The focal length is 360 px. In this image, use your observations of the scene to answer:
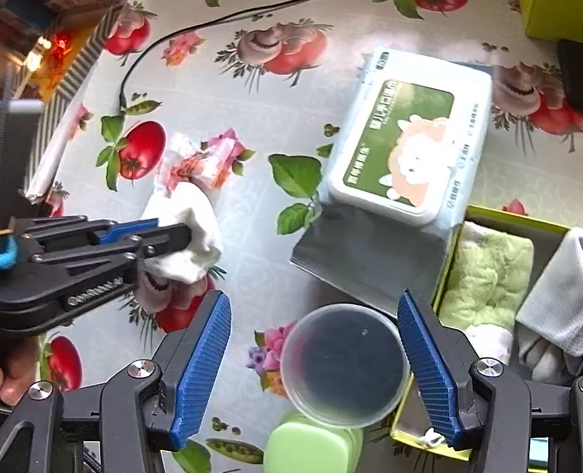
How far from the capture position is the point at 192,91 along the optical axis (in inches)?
13.65

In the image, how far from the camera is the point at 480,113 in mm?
191

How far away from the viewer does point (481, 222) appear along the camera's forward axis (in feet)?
0.673

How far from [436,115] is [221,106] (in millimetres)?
210

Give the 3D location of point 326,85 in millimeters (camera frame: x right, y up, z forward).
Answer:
(30, 132, 297)

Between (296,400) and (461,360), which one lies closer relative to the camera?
(461,360)

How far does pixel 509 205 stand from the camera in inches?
8.95

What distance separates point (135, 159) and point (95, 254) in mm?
206

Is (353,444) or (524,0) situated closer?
(353,444)

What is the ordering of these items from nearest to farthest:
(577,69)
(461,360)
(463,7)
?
(461,360) → (577,69) → (463,7)

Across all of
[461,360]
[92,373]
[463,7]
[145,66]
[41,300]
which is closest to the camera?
[461,360]

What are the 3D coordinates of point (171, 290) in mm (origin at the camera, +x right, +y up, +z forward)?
(-102, -48, 298)

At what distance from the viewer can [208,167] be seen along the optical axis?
11.34 inches

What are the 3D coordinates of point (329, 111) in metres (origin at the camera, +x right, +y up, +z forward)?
(0.031, 0.104, 0.290)

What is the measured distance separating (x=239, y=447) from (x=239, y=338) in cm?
9.0

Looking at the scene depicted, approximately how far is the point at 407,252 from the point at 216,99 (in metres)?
0.241

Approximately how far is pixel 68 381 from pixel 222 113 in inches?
12.97

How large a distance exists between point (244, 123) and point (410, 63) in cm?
15.9

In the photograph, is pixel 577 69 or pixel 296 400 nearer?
pixel 296 400

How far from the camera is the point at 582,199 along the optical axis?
0.207 m

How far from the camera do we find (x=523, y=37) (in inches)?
9.81

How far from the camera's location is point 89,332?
320 millimetres

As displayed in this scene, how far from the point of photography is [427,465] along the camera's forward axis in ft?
0.669
